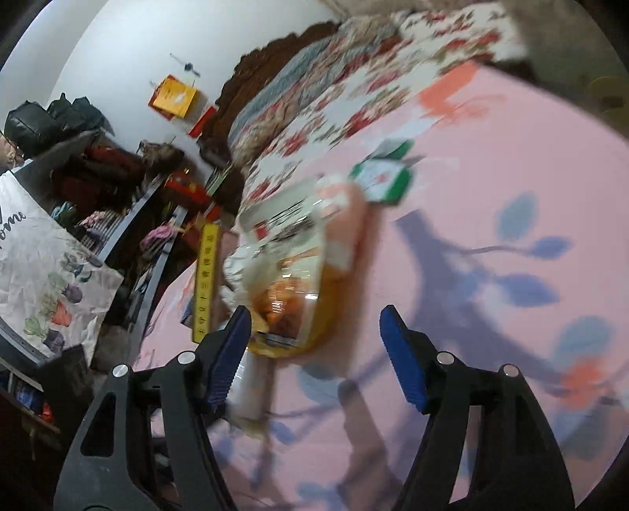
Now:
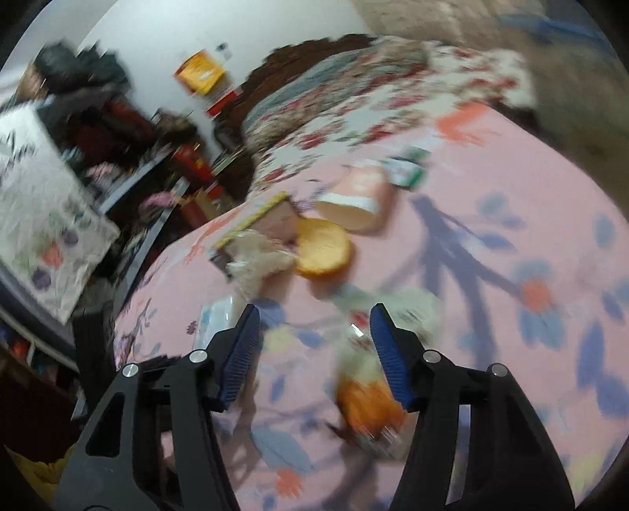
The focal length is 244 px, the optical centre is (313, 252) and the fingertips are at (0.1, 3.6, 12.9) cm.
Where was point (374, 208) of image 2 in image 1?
[341, 257]
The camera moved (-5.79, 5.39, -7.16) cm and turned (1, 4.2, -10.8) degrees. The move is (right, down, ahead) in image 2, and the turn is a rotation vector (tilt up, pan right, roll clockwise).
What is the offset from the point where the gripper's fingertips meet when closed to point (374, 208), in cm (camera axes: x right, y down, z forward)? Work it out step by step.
In image 1: (341, 257)
Lens distortion: small
Corrected for the turn = (341, 257) rotated by (-1, -4.2, 10.8) degrees = (321, 265)
Shift in y = 265 - 208 = 57 px
Pixels from centre = 265 - 252 = 13 px
Depth = (focal length × move down - pixels from centre × move ahead) / shift = (244 × 5.39 - 13 × (-7.16)) / 57 = (1315.16 - (-93.08)) / 57 = 1408.24 / 57 = 24.7 cm
Right of the camera ≈ 6.4 cm
Down from the camera ≈ -4.6 cm
Offset = (right, down, depth) - fingertips = (6.4, -4.6, 24.7) - (0.1, 3.6, 12.9) = (6.3, -8.2, 11.8) cm
If I closed now, would that point be between the fingertips? no
